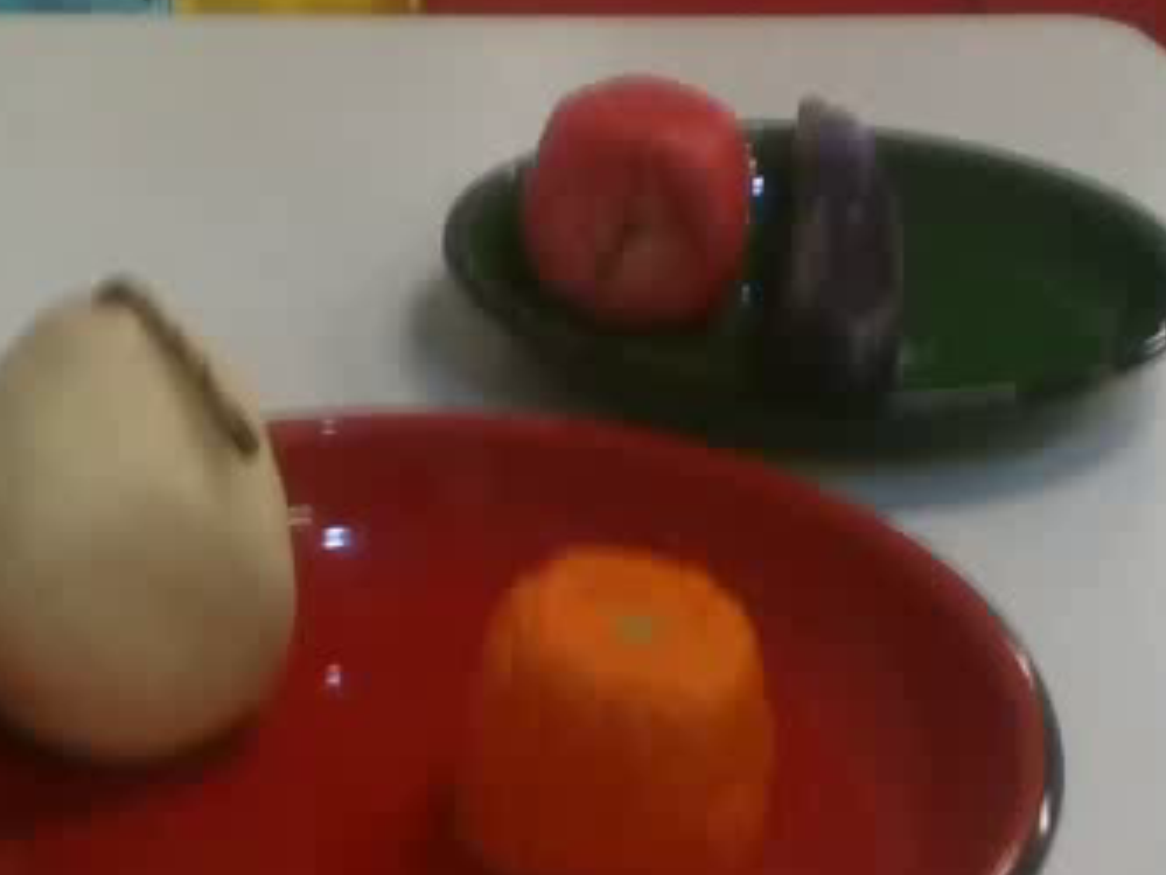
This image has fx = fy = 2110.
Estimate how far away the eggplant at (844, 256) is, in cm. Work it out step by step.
Physical size: about 3.3 cm
Edges: (781, 251), (900, 262)
Apparent size = sqrt((900 - 781)^2 + (262 - 251)^2) = 120 px
Distance = focal length * physical size / apparent size = 2110 * 3.3 / 120 = 58.0 cm
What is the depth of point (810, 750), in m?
0.446
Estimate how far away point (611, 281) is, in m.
0.635
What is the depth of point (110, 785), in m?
0.428
